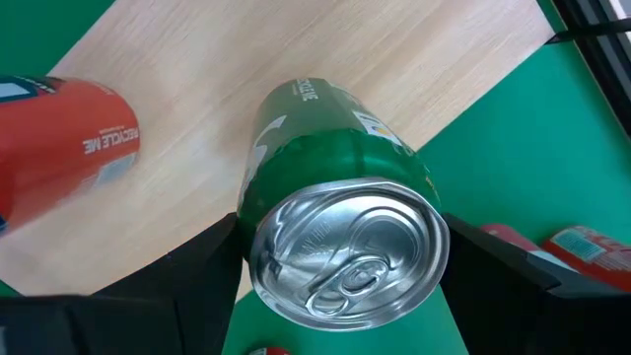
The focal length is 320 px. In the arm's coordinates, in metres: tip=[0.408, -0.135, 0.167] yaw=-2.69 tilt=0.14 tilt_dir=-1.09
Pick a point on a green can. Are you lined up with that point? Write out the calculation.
Green can: pixel (340, 247)
Going straight down, the gripper lands at: (344, 231)
Offset right in the picture ~ -0.003 m
Offset up in the picture ~ 0.005 m (as if seen from straight overhead; perspective puts the point's pixel below the landing spot)
Picture right, in the arm's axes = (cos(yaw), sin(yaw)) = (cos(-2.69), sin(-2.69)) = (-0.900, -0.436)
Picture up, in the arm's axes = (-sin(yaw), cos(yaw)) = (0.436, -0.900)
Move = offset right * picture right + offset up * picture up = -0.003 * (-0.900, -0.436) + 0.005 * (0.436, -0.900) = (0.005, -0.003) m
New position = tip + move = (0.408, -0.135) + (0.005, -0.003) = (0.413, -0.138) m
Distance to move = sqrt(0.005**2 + (-0.003)**2) = 0.006 m
Lined up (within 0.02 m)? 0.006 < 0.02, so yes
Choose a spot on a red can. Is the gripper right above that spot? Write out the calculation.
Red can: pixel (59, 138)
Going straight down, the gripper lands at: (344, 231)
Offset right in the picture ~ -0.116 m
Offset up in the picture ~ 0.029 m
Picture right, in the arm's axes = (cos(yaw), sin(yaw)) = (cos(-2.69), sin(-2.69)) = (-0.900, -0.436)
Picture up, in the arm's axes = (-sin(yaw), cos(yaw)) = (0.436, -0.900)
Move = offset right * picture right + offset up * picture up = -0.116 * (-0.900, -0.436) + 0.029 * (0.436, -0.900) = (0.117, 0.024) m
New position = tip + move = (0.408, -0.135) + (0.117, 0.024) = (0.525, -0.111) m
Distance to move = sqrt(0.117**2 + 0.024**2) = 0.119 m
Lined up (within 0.02 m)? 0.119 >= 0.02, so no
